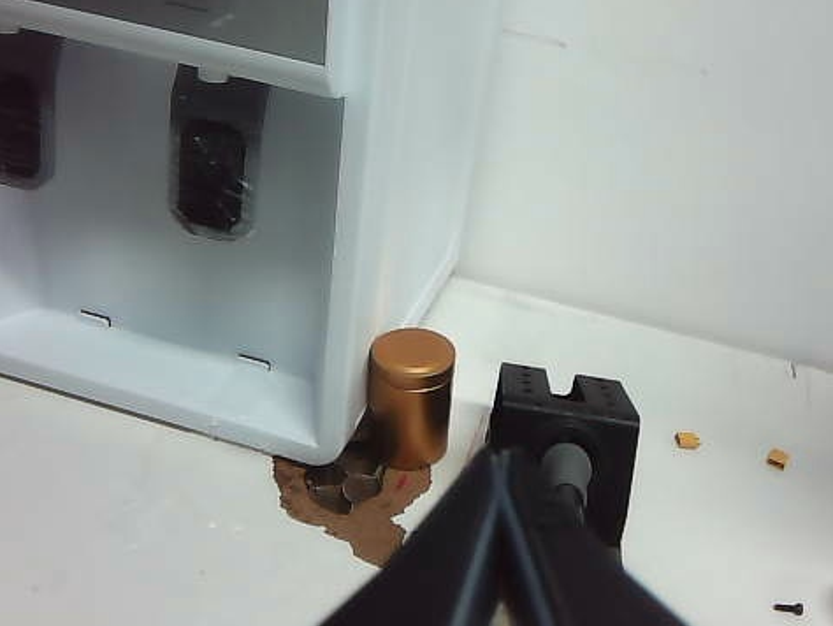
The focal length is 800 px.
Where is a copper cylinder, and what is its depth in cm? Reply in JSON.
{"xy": [410, 357], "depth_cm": 42.4}
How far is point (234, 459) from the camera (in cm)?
42.6
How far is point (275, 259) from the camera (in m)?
0.428
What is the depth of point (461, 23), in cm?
45.2
